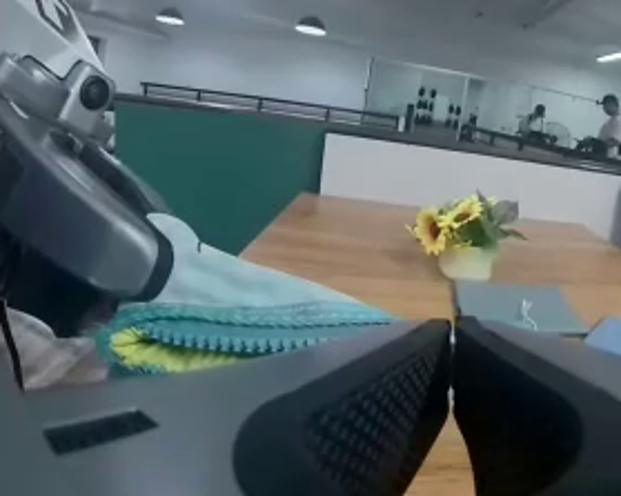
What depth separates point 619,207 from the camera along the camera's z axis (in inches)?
34.26

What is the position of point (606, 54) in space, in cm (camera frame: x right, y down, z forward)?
(414.7, -271.5, 301.0)

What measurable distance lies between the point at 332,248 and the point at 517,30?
4.80 m

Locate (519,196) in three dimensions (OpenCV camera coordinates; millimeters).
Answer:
(675, -145, 958)

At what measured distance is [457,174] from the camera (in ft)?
3.23

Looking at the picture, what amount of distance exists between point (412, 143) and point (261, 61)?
454.1 cm

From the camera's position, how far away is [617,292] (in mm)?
535

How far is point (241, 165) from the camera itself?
1.13 meters

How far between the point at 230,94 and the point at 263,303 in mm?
5528

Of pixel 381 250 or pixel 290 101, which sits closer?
pixel 381 250

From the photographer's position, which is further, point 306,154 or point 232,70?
point 232,70

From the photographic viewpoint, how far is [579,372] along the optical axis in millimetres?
60

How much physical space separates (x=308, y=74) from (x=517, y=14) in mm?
3209

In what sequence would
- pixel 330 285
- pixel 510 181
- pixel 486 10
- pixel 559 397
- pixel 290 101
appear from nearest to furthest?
pixel 559 397 < pixel 330 285 < pixel 510 181 < pixel 486 10 < pixel 290 101

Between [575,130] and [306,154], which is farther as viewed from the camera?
[575,130]

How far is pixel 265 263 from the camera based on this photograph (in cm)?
69.3

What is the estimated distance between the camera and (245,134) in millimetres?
1091

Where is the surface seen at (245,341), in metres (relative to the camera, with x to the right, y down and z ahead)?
(-0.020, 0.028, 0.111)

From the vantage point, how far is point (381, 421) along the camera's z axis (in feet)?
0.28

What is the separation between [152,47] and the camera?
5.03 m

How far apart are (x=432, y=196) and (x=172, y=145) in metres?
0.88

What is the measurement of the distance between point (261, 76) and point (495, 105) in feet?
11.56

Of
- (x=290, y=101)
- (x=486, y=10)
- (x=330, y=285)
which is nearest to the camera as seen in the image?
(x=330, y=285)
